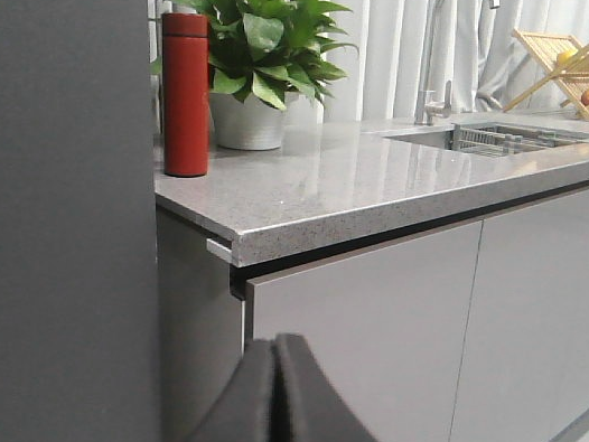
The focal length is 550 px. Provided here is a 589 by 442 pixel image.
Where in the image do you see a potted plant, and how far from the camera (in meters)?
[250, 48], 1.111 meters

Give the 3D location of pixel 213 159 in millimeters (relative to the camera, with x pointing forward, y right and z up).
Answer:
(1038, -154, 117)

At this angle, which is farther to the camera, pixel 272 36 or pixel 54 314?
pixel 272 36

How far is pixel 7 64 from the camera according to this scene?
1.487ft

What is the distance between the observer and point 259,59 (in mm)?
1130

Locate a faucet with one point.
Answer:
[428, 50]

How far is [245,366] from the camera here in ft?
0.32

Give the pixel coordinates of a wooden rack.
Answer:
[575,60]

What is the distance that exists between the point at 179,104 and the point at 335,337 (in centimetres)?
43.8

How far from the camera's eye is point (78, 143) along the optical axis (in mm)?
520

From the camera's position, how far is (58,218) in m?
0.53

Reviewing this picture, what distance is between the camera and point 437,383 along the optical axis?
3.341ft

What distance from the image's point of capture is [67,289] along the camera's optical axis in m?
0.55

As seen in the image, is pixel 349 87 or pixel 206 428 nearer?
pixel 206 428

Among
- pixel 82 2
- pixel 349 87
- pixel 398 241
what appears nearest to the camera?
pixel 82 2

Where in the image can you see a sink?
(506,135)

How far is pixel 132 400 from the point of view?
637mm

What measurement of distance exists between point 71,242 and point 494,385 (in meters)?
0.95

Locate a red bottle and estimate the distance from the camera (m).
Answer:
(186, 93), 0.875 m

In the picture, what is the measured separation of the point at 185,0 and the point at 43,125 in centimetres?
74.1

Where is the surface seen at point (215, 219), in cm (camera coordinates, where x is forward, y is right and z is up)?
(70.0, -10.1, 0.1)

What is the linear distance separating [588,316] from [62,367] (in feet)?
4.37
